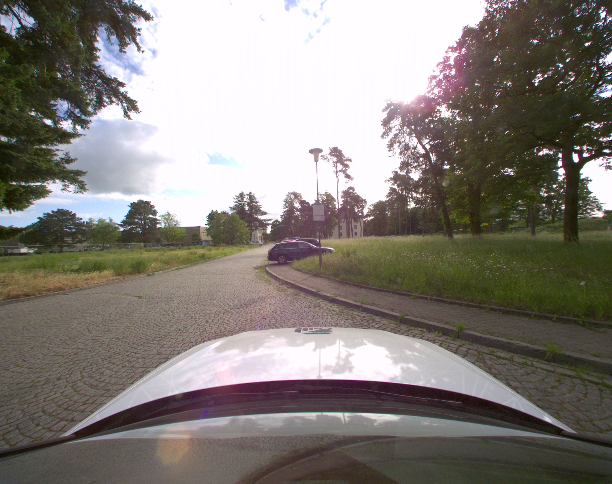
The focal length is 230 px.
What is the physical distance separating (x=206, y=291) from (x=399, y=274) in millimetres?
5880

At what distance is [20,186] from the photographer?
8.77m

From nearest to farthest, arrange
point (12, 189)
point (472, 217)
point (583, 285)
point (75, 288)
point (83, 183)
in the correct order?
point (583, 285) → point (12, 189) → point (75, 288) → point (83, 183) → point (472, 217)

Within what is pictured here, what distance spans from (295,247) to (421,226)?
21.7 m

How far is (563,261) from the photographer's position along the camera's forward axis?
7.62m

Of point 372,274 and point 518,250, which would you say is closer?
point 372,274

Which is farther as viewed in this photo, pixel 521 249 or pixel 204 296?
pixel 521 249

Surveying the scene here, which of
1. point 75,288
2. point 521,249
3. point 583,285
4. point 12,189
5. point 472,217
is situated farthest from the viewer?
point 472,217

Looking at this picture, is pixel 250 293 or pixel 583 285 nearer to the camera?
pixel 583 285

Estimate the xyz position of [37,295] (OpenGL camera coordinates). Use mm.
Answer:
(-9315, -1840, -7834)

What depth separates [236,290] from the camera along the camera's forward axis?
7215mm

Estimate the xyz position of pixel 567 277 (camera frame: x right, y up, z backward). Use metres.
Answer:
(6.45, -0.91, -5.73)

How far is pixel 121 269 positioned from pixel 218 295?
8.56 meters

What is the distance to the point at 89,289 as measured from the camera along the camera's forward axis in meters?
8.95

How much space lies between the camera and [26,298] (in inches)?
296

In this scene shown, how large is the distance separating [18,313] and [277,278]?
22.7 ft

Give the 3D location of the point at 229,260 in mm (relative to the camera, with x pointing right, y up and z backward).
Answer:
(-6899, -1618, -19446)

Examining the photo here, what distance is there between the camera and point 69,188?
14.7 m

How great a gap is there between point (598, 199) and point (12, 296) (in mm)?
127767

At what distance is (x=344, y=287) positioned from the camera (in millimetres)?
6932

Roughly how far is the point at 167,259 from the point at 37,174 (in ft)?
30.9

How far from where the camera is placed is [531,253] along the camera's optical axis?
10.1m

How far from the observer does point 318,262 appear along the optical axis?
10760mm
